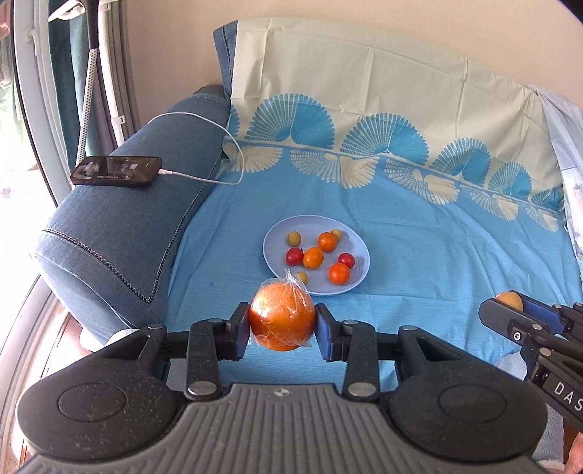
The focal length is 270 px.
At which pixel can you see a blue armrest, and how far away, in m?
[120,219], 0.323 m

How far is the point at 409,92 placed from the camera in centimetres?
64.1

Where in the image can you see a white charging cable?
(234, 140)

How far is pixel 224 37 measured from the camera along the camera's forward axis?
24.04 inches

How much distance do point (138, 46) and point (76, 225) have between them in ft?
2.909

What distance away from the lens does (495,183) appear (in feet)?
2.438

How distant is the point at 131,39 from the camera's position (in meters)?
0.685

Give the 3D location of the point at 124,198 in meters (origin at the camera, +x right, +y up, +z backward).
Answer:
(-0.234, 0.067, -0.344)

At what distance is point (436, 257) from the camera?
1.703 feet

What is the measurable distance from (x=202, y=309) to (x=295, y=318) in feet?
1.017

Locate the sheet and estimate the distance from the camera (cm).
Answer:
(437, 255), 52.2 cm

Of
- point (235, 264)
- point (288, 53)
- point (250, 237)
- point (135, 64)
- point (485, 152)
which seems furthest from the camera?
point (135, 64)

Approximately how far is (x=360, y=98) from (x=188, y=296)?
0.672m

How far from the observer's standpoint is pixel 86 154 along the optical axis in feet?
2.273

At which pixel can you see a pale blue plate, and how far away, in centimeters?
(352, 237), 51.6 centimeters

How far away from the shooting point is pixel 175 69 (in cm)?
79.5

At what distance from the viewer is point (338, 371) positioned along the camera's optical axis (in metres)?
0.345

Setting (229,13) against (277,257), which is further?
(229,13)

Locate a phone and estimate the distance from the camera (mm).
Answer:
(117, 171), 358 mm

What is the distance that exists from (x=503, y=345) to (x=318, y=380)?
355 mm

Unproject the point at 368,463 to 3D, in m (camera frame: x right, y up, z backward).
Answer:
(0.016, -0.041, -0.037)

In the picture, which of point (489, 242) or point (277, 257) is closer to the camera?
point (277, 257)
